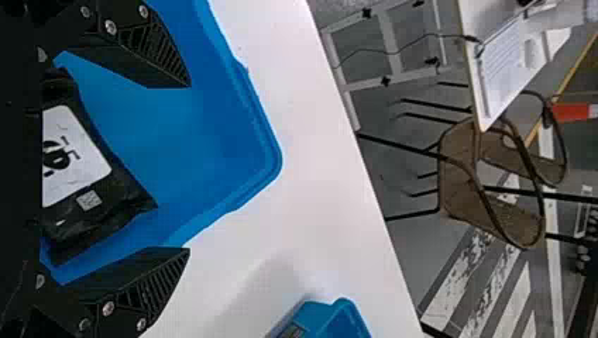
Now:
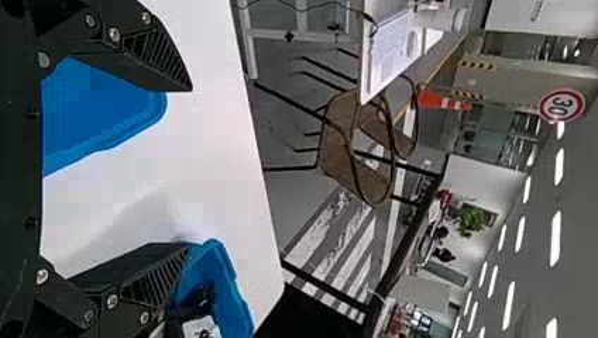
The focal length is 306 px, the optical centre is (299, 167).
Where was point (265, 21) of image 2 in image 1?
[359, 73]
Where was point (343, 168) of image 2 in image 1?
[473, 207]
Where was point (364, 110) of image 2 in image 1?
[485, 139]
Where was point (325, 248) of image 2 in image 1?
[468, 305]
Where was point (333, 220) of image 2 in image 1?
[471, 270]
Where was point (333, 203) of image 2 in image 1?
[467, 250]
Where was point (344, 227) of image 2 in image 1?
[488, 278]
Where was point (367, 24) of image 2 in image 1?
[470, 46]
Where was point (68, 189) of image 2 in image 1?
[206, 253]
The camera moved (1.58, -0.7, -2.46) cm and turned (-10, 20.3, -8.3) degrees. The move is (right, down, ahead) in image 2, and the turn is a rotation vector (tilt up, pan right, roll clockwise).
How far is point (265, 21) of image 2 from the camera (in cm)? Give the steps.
In image 1: (359, 73)
Lens distortion: small
With the camera's turn undone = (359, 73) rotated by (10, -20.3, 8.3) degrees = (268, 15)
Disparity in y = 15 - 21 = -6 px, too small to triangulate
Estimated depth: about 158.3 cm
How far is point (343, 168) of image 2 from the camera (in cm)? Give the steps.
In image 1: (473, 207)
Lens distortion: small
With the camera's turn undone = (473, 207) rotated by (10, -20.3, 8.3) degrees = (345, 166)
Disparity in x = 345 - 343 = 2 px, too small to triangulate
Estimated depth: about 175.2 cm
